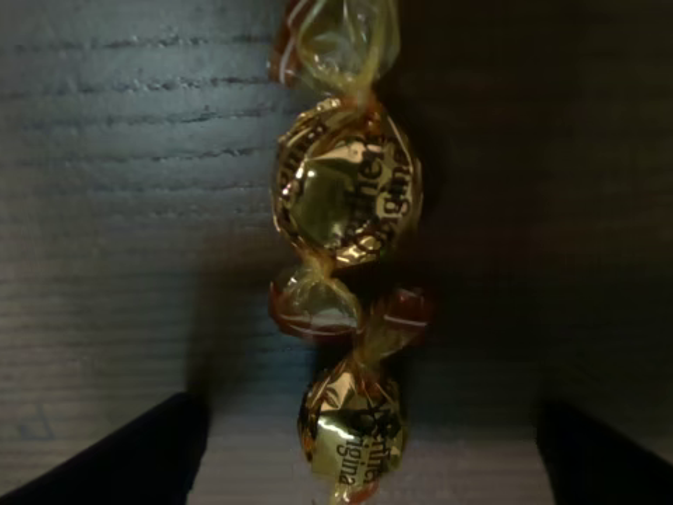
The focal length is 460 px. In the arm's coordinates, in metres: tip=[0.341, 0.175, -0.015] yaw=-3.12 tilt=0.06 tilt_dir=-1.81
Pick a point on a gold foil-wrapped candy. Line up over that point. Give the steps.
Gold foil-wrapped candy: at (354, 429)
Going straight down, the gripper lands at: (378, 397)
Error right in the image ≈ -0.005 m
Error up in the image ≈ 0.006 m, ignoring height (the point only appears below the landing spot because of the viewpoint)
Image right, in the arm's axes = (cos(yaw), sin(yaw)) = (cos(-3.12), sin(-3.12)) = (-1.000, -0.022)
Image up, in the arm's axes = (-sin(yaw), cos(yaw)) = (0.022, -1.000)
Move = error right × image right + error up × image up = -0.005 × (-1.000, -0.022) + 0.006 × (0.022, -1.000) = (0.005, -0.006) m
Goal = tip + move = (0.341, 0.175) + (0.005, -0.006) = (0.346, 0.169) m
Length of the move = √(0.005² + (-0.006)²) = 0.008 m
Already lined up (within 0.02 m)? 0.008 < 0.02, so yes
